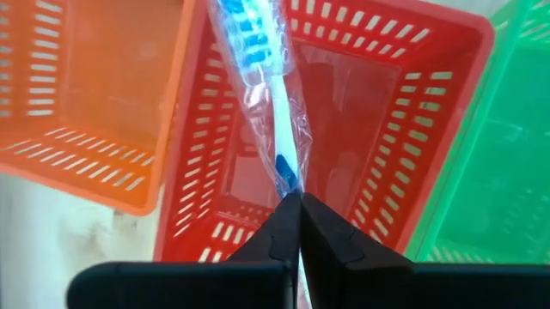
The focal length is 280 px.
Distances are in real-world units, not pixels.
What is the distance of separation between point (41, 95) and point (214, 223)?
133mm

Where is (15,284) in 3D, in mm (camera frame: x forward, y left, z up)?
(227, 215, -105)

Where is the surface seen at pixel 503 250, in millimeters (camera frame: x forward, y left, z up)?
(173, -142, -58)

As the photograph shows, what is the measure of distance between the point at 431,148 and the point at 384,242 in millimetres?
51

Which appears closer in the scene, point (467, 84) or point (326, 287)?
point (326, 287)

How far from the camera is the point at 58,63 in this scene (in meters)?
0.172

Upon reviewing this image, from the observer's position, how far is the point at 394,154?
0.475 feet

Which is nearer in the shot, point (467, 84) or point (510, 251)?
point (467, 84)

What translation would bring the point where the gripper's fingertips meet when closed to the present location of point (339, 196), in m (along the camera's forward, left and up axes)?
(0.066, -0.029, -0.006)

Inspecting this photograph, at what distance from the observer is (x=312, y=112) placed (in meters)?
0.166

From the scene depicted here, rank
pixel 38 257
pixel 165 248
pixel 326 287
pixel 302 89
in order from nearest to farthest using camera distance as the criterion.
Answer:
pixel 326 287
pixel 165 248
pixel 302 89
pixel 38 257

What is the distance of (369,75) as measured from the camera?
0.518ft

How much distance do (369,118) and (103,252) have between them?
0.705ft

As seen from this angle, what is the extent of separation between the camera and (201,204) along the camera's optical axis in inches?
6.50

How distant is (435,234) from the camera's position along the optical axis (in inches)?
6.62

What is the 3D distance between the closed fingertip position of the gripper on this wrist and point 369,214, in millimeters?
65

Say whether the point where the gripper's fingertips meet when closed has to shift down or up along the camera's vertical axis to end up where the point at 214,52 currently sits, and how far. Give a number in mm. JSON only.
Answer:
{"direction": "up", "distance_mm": 66}

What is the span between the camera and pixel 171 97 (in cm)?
11.6

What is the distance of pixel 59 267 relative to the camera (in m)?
0.218

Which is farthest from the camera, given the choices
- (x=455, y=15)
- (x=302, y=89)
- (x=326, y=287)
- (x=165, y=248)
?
(x=302, y=89)

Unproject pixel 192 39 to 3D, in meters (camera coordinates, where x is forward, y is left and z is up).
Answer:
(0.111, 0.034, 0.047)

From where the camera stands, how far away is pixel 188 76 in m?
0.115

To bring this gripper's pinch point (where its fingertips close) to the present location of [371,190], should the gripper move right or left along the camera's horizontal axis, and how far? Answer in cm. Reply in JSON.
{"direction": "right", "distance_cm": 4.5}

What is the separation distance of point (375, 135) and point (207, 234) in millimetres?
120

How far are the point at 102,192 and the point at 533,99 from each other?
23.2cm

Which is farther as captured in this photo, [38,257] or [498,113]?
[38,257]

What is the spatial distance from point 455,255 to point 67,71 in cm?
27.3
